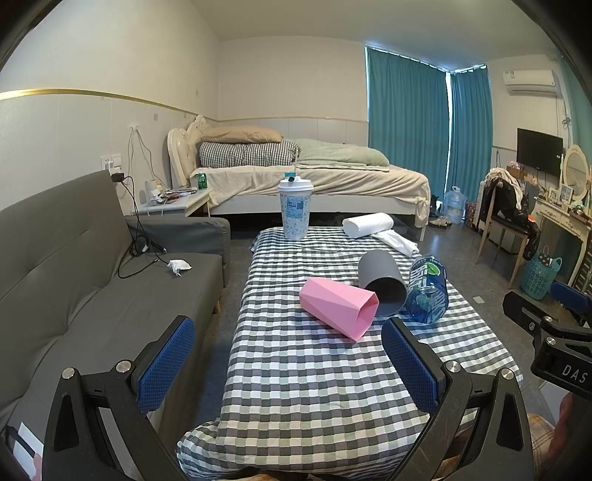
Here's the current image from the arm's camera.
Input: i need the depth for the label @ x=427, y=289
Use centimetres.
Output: 26.7 cm
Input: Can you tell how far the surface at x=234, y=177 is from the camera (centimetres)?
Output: 159.4 cm
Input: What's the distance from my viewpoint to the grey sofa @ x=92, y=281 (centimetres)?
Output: 63.0 cm
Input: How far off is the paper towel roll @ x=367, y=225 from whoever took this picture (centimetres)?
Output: 56.5 cm
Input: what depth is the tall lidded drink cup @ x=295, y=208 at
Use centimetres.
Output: 53.0 cm
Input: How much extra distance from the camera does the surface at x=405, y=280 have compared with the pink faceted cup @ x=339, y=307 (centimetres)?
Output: 13.5 cm
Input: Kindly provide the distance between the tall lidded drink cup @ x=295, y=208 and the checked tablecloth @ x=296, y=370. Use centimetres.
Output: 38.1 cm
